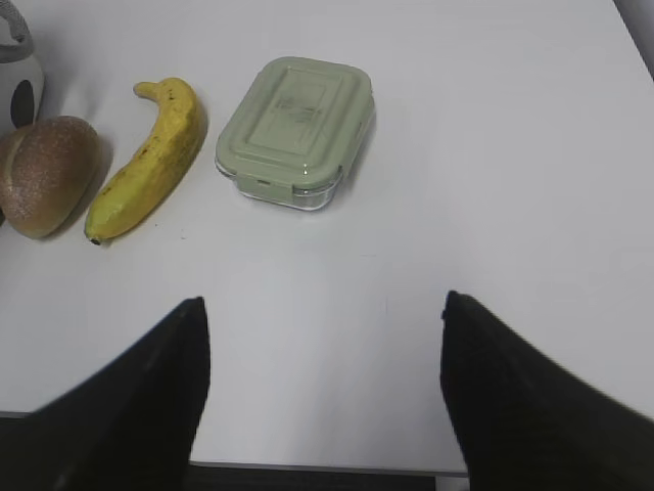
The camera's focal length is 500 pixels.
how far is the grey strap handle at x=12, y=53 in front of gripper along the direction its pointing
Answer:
About 343mm, forward only.
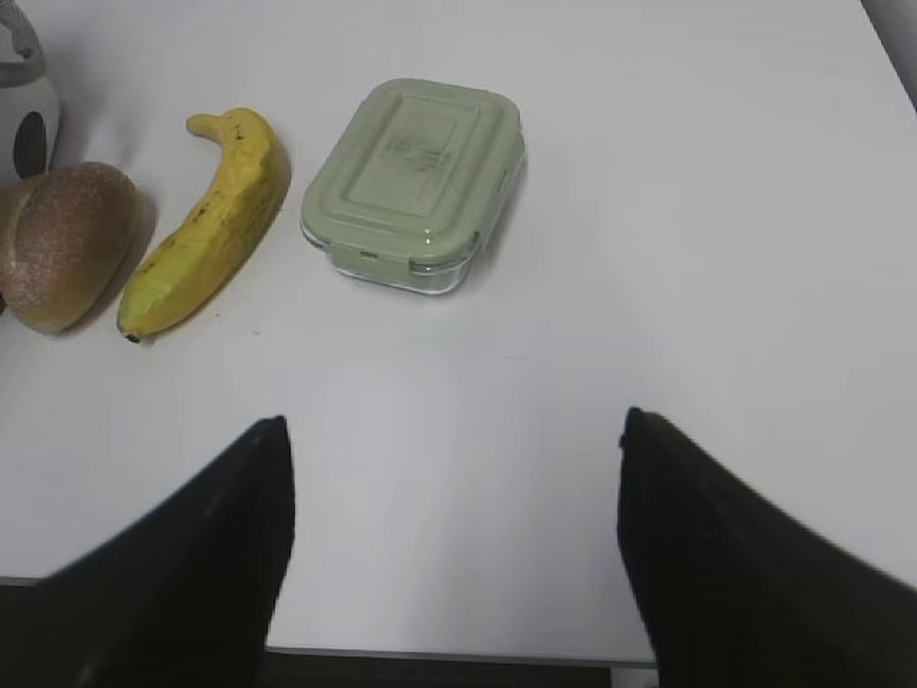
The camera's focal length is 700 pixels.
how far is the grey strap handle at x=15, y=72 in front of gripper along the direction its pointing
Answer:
About 352mm, forward only.
